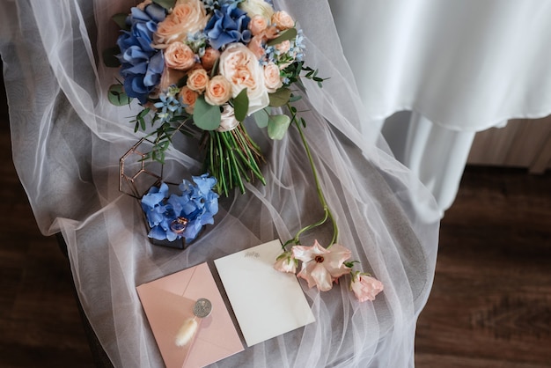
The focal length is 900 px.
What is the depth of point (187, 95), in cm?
133.3
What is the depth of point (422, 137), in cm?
199.0
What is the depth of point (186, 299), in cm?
146.5
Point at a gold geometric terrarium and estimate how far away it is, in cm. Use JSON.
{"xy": [138, 171], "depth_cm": 159.6}
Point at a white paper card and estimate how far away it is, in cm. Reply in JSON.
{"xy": [263, 293], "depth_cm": 148.1}
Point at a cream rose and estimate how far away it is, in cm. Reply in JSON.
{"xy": [245, 75], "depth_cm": 131.3}
